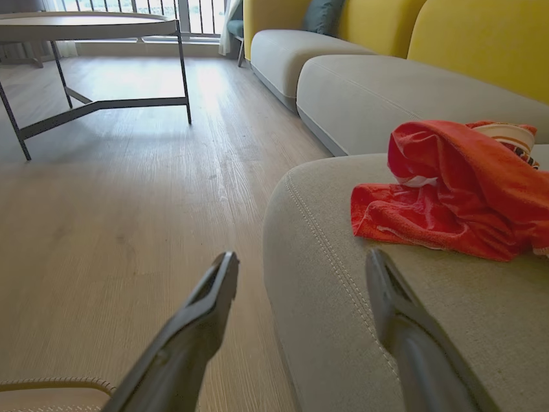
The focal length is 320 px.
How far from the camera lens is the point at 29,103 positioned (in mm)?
1781

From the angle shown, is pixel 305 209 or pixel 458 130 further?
pixel 305 209

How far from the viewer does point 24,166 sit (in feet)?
3.951

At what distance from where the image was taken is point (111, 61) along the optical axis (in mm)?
2777

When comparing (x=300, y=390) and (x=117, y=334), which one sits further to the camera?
(x=117, y=334)

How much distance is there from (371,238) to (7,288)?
81.1 cm

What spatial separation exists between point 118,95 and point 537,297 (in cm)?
215.1

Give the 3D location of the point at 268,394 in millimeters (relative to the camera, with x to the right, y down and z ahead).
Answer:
(-10, 310, 526)

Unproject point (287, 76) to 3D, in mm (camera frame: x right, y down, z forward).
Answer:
(70, -665, 1649)

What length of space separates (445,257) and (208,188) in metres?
0.874

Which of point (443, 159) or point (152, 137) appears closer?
point (443, 159)

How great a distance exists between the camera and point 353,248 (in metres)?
0.318

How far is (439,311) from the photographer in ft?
0.809

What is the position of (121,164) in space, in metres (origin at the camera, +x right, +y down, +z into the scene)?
(-0.561, -0.152, 1.221)

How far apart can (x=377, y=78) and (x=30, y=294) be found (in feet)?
3.482

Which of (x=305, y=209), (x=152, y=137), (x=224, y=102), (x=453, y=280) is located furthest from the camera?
(x=224, y=102)

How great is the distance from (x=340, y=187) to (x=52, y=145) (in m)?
1.396

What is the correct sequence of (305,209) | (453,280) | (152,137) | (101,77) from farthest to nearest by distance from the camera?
(101,77)
(152,137)
(305,209)
(453,280)

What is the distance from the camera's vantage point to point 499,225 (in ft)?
0.927

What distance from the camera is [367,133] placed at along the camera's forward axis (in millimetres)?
912

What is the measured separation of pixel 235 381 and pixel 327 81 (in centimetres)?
102.9

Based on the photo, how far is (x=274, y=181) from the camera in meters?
1.115

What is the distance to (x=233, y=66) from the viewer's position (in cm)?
273.9
